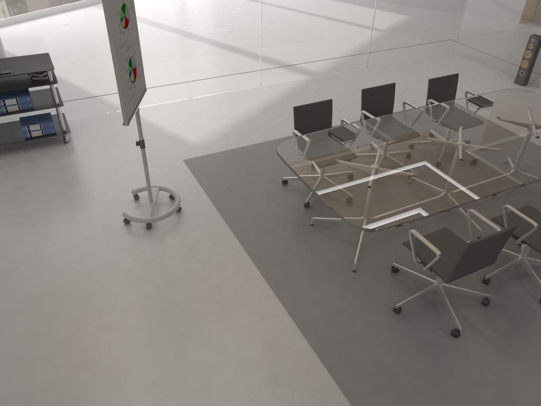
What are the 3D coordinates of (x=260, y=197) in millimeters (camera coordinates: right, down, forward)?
(-99, -53, 4499)

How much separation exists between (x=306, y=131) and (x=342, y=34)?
3.13 metres

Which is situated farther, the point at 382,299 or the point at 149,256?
the point at 149,256

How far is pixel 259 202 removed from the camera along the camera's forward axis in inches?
175

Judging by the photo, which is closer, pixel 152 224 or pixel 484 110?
pixel 152 224

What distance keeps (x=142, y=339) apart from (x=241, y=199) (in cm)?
172

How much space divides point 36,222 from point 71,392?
1845mm

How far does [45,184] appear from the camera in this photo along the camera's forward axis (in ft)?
15.1

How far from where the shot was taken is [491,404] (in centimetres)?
281

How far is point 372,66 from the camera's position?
749 centimetres

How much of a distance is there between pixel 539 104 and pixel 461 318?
2575 mm

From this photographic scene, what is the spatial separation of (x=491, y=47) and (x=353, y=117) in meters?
3.18

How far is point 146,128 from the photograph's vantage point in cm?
561

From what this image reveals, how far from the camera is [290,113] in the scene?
6.02 metres

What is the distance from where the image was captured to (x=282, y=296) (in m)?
3.48

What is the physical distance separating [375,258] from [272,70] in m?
3.80

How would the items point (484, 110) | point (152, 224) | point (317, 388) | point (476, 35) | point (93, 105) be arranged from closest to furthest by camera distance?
point (317, 388) → point (152, 224) → point (484, 110) → point (93, 105) → point (476, 35)

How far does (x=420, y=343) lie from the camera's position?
316 cm

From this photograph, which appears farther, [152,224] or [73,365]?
[152,224]

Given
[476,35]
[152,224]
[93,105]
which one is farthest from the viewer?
[476,35]

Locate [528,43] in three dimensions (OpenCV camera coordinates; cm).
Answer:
(369, -227, 669)

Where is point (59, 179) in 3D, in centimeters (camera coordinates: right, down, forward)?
(-211, -24, 469)

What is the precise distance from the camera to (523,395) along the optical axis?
286 cm
